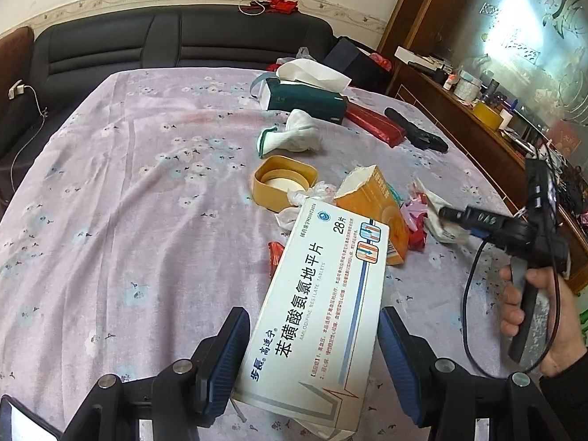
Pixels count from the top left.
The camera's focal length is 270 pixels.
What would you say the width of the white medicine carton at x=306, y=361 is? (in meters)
Around 0.048 meters

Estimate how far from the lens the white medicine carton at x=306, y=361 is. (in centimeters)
Around 9.4 centimeters

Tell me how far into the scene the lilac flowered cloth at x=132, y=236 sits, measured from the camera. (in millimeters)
Around 222 millimeters

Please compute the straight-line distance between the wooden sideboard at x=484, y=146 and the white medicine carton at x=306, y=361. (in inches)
Around 35.1 inches

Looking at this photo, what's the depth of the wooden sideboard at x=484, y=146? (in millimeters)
Around 704 millimeters

